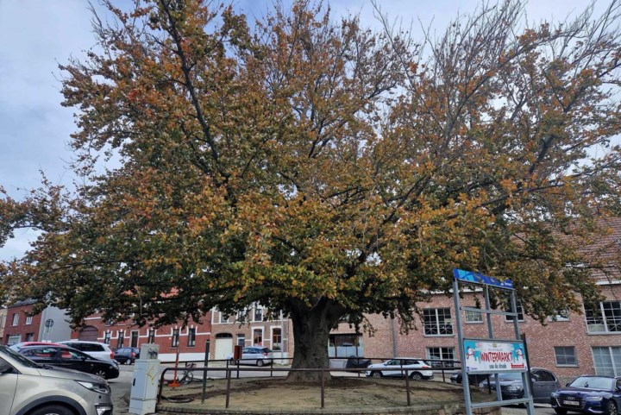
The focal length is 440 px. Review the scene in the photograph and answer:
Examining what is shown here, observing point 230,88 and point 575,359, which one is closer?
point 230,88

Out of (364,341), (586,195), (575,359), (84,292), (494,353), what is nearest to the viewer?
(494,353)

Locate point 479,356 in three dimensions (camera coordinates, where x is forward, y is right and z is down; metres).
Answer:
(8.47, 3.28, 2.89)

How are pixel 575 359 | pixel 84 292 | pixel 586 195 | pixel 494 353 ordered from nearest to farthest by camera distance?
pixel 494 353 < pixel 586 195 < pixel 84 292 < pixel 575 359

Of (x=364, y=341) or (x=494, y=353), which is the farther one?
(x=364, y=341)

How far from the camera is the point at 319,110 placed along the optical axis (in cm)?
1481

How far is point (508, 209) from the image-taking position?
12.2 m

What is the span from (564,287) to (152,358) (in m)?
11.0

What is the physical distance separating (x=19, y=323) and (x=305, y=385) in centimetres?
5340

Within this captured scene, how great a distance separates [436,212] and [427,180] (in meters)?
2.13

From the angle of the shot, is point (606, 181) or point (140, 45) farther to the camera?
point (140, 45)

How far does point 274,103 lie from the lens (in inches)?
518

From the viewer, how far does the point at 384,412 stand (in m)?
8.74

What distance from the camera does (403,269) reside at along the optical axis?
10008mm

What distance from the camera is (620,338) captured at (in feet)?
84.1

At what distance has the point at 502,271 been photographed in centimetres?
1190

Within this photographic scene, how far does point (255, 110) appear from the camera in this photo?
38.6 feet

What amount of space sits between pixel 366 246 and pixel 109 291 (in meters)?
7.23

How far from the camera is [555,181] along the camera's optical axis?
35.0 ft

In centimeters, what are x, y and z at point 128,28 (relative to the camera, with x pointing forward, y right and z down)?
(1227, -512, -504)

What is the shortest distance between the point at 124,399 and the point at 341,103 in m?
11.1

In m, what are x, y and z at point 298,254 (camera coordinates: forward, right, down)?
(10.84, -0.29, 1.18)

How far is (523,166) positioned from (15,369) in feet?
36.3
